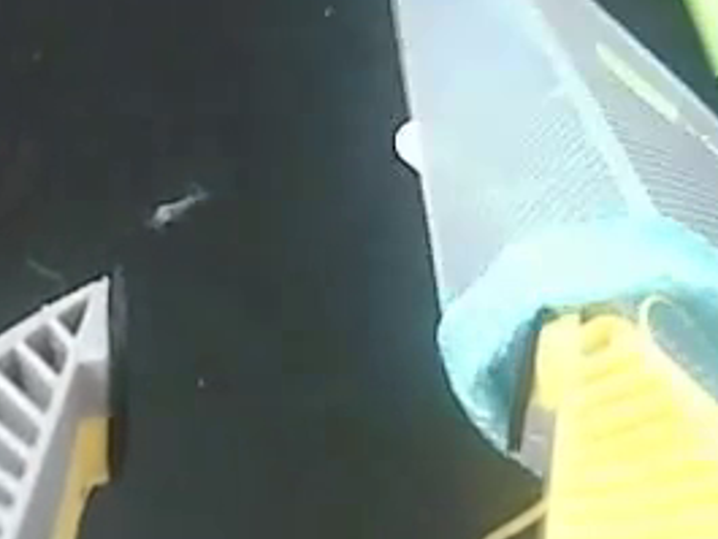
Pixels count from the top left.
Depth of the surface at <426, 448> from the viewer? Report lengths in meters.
That's 0.328 m.
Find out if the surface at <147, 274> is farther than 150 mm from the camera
yes
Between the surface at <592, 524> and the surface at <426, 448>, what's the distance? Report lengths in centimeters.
Roughly 22.6 cm in a straight line.
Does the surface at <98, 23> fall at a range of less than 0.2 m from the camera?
no
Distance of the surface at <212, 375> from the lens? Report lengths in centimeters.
Roughly 33.8 cm from the viewpoint.
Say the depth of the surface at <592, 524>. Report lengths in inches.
The depth is 4.1 in.
